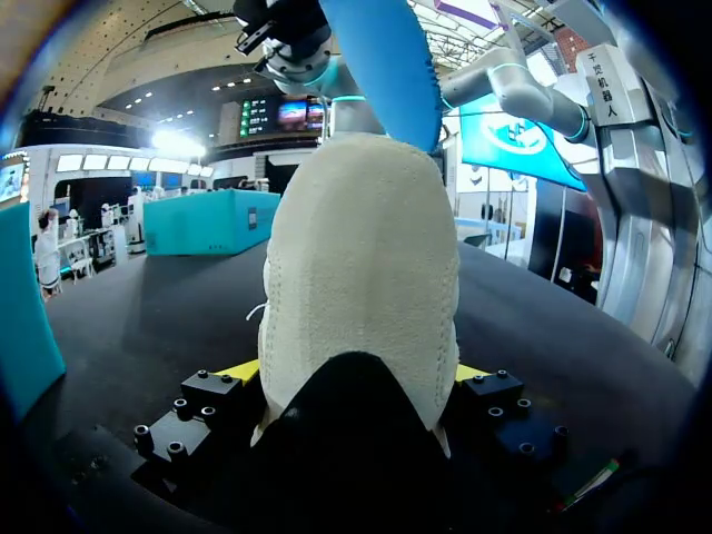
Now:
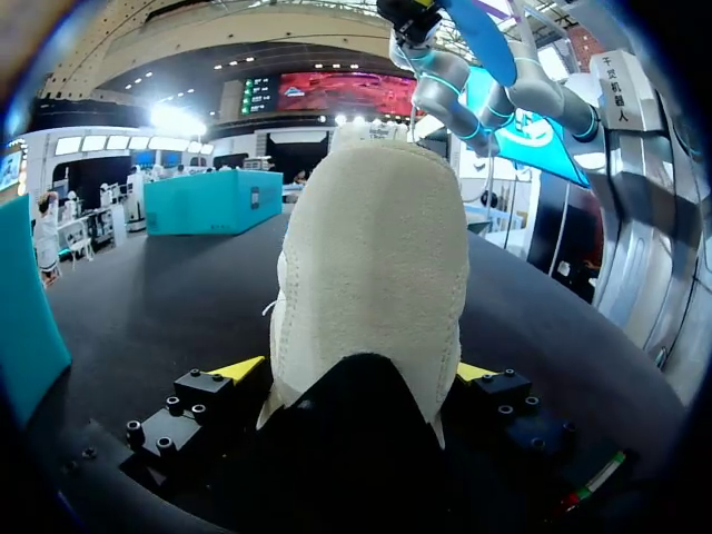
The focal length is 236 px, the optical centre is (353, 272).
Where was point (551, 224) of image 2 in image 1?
[549, 230]
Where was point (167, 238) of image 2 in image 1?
[166, 258]
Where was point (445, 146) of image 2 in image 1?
[441, 161]
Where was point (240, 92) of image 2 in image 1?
[238, 114]
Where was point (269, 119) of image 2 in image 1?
[267, 141]
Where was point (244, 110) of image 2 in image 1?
[242, 132]
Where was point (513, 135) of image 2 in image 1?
[507, 144]
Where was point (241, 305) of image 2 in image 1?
[236, 321]
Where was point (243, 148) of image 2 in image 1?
[242, 171]
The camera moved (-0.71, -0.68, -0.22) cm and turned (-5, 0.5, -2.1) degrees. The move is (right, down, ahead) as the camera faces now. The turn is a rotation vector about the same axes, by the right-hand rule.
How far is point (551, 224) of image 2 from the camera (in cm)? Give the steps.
In image 1: (549, 230)
Lens distortion: too large to triangulate
Estimated depth: about 142.4 cm
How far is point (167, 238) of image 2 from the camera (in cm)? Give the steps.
In image 1: (166, 258)
Lens distortion: too large to triangulate
Estimated depth: about 40.6 cm
